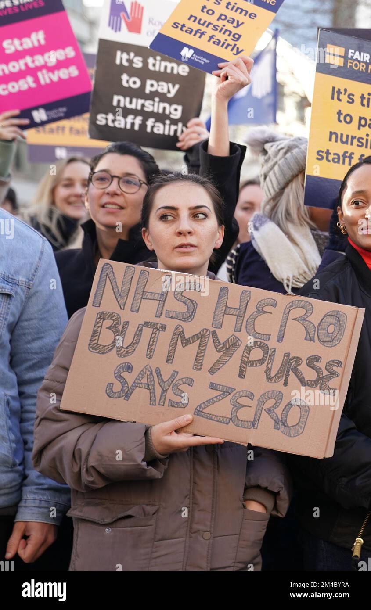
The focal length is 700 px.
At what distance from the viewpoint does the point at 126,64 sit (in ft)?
12.6

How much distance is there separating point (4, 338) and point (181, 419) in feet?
2.47

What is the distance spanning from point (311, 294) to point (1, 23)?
257 centimetres

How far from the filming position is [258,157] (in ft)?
12.4

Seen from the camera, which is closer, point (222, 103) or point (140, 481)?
point (140, 481)

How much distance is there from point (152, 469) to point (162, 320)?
0.46m

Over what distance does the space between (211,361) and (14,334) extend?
2.57ft

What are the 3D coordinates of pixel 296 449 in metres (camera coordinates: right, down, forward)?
(0.34, 0.44, 2.11)

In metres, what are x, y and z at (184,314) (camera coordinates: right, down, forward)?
(0.00, 0.03, 2.22)

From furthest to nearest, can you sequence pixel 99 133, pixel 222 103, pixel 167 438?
pixel 99 133, pixel 222 103, pixel 167 438

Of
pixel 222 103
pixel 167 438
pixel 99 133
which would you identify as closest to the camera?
pixel 167 438

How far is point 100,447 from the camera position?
2.11 metres

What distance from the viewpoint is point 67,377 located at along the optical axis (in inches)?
86.6

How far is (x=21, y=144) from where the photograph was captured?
19359mm

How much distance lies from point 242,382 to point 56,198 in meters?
3.69

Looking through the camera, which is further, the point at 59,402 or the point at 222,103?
the point at 222,103

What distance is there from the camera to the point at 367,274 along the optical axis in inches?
94.6

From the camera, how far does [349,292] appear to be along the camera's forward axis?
7.86ft

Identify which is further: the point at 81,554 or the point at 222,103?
the point at 222,103

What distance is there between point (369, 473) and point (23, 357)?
1.26 metres

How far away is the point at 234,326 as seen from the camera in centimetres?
221

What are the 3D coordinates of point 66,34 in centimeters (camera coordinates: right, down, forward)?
(-67, -153, 393)

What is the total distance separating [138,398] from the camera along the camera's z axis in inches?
85.4
